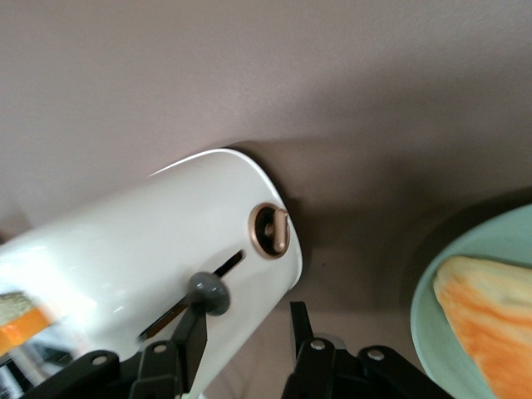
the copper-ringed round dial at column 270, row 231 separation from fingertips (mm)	65
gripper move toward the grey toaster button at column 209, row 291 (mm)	left 20, then up 9, then forward 1
